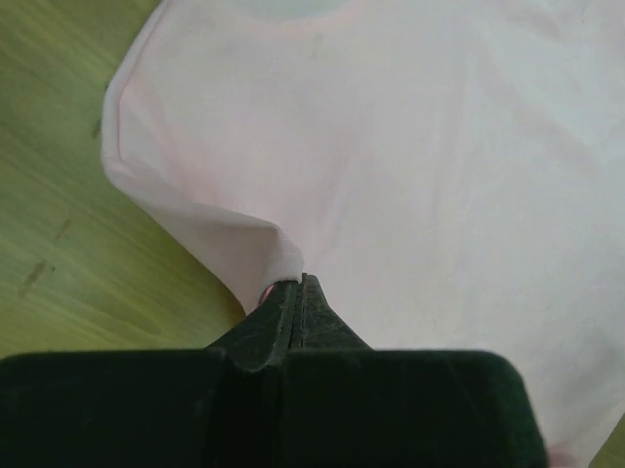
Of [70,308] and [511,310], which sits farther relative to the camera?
[511,310]

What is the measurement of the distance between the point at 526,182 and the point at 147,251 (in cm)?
31.6

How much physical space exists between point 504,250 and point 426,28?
19.6 centimetres

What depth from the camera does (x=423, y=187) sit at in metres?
0.30

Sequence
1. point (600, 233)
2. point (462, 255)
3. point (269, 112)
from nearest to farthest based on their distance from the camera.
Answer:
point (269, 112), point (462, 255), point (600, 233)

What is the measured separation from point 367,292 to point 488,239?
123 millimetres

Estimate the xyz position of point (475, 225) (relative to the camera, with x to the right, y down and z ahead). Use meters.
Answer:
(0.136, -0.012, 0.324)

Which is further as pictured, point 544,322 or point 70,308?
point 544,322

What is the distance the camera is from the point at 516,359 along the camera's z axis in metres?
0.36

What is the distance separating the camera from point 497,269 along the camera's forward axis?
0.34 m

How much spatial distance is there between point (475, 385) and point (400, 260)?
10.84 inches

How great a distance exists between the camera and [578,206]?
1.200ft

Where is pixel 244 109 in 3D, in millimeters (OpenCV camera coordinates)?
(-46, -84, 247)

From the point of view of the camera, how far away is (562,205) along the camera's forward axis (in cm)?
35.8

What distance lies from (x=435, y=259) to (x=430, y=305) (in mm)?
39

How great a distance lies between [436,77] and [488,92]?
0.175 ft

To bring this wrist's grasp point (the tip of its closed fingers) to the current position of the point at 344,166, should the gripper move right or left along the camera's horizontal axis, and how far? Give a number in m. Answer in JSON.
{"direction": "right", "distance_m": 0.027}

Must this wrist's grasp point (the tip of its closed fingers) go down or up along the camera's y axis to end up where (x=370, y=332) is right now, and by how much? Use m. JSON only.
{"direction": "down", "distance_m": 0.057}

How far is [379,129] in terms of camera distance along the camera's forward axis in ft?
0.93

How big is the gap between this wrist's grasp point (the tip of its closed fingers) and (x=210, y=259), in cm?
11.6

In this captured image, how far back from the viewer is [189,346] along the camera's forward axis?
252 mm

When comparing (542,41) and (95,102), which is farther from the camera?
(542,41)

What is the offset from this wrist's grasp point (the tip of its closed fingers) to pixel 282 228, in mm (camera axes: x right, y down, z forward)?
(-17, -24, 115)

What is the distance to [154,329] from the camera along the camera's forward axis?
243mm

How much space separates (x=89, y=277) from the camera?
227mm

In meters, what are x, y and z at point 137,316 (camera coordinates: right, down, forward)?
(-0.112, 0.048, 0.239)

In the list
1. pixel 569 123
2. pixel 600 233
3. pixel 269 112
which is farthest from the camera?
pixel 600 233
